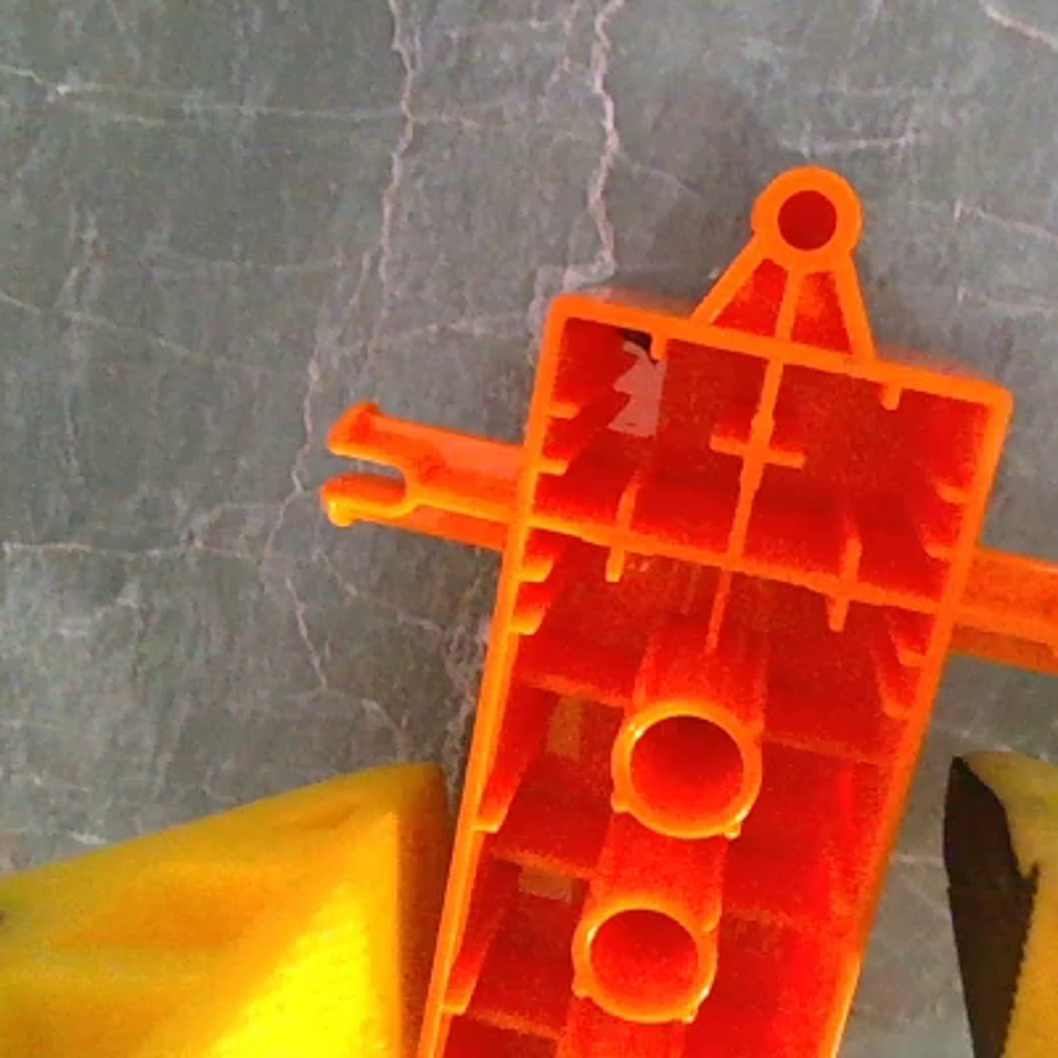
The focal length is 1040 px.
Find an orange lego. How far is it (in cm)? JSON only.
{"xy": [731, 514], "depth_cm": 8.3}
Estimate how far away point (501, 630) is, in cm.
7.7
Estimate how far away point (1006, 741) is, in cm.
9.7
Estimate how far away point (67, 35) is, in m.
0.094
